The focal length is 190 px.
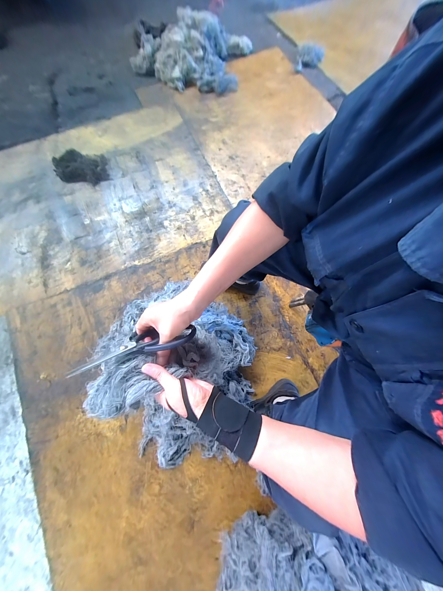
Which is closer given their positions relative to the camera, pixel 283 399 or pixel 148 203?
pixel 283 399

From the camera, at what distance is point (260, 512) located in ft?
2.040

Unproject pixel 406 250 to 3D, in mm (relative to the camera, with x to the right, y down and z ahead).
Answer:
(161, -39, 167)

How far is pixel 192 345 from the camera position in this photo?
357 millimetres

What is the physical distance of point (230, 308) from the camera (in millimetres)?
806

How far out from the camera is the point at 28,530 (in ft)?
1.959

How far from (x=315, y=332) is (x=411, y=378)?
1.237ft

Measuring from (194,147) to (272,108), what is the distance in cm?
50.7

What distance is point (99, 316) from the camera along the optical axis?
80.4cm

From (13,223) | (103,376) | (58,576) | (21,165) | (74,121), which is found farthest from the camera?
(74,121)

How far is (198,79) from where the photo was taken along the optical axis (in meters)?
1.126

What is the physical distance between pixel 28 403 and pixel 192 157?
1293mm

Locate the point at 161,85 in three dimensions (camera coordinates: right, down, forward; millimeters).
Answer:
(-364, -1279, 1173)

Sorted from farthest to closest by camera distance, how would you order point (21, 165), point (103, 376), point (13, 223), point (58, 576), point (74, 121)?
point (74, 121) > point (21, 165) > point (13, 223) > point (58, 576) > point (103, 376)

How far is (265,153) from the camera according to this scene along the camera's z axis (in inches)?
40.85

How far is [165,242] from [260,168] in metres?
0.625

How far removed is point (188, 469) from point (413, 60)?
0.970m

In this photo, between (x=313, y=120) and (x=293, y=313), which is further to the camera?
(x=313, y=120)

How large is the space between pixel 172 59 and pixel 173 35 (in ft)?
0.371

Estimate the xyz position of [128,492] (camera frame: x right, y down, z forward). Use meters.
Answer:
(-0.307, 0.651, 0.638)

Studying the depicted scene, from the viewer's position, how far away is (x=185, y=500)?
2.093 feet

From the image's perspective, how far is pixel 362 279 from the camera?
0.245m

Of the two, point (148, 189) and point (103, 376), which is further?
point (148, 189)
